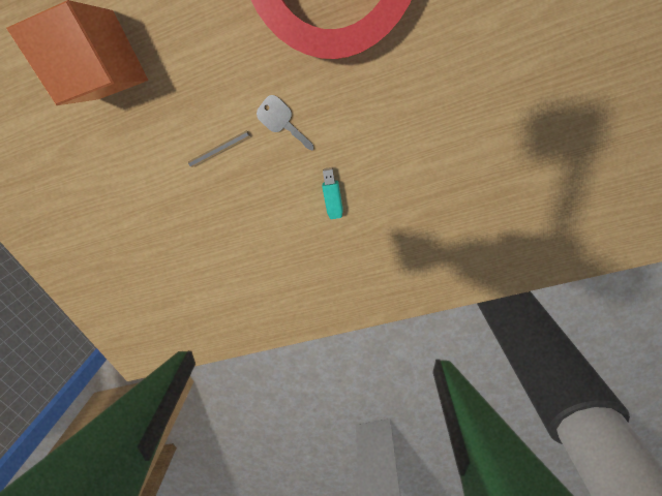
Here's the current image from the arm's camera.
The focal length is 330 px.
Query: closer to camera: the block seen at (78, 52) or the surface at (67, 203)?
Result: The block seen at (78, 52)
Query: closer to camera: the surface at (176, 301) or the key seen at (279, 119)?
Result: The key seen at (279, 119)
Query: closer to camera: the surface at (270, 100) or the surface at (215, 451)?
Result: The surface at (270, 100)
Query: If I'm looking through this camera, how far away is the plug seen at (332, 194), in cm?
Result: Approx. 27.6 cm
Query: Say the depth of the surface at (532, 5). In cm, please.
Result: Approx. 22.0 cm
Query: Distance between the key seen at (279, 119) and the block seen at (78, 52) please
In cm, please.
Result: Approx. 12.8 cm
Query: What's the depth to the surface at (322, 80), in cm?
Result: Approx. 24.6 cm
